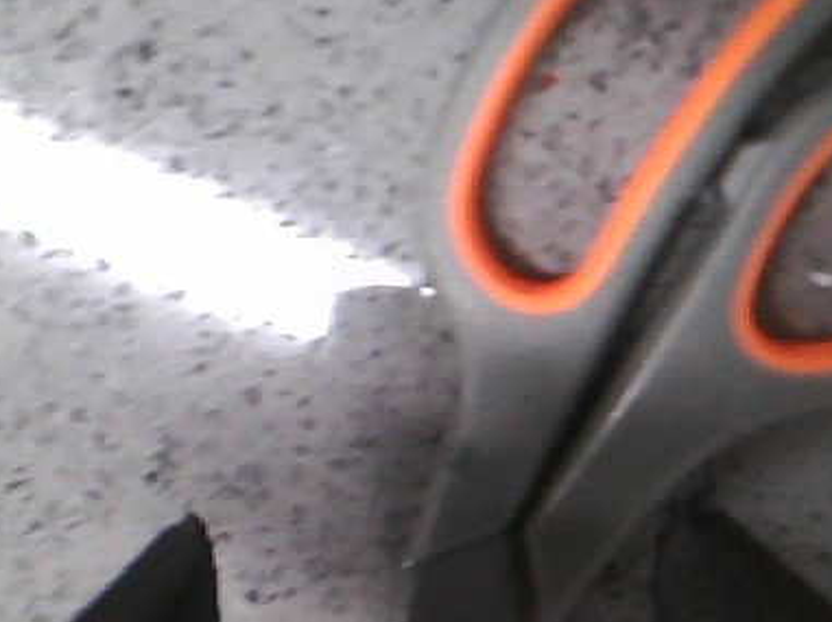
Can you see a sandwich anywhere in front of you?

No, there's no sandwich.

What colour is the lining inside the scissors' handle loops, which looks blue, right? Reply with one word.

Orange

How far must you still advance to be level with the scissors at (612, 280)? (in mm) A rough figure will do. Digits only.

29

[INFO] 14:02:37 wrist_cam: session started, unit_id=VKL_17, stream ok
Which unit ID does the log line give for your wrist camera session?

VKL_17

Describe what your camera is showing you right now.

A pair of scissors with grey and orange handles lies on a pale, dark-speckled surface, with its handles towards the upper right. A bright white patch of glare spreads across the left side. Dark gripper tips poke in at the bottom left and bottom right.

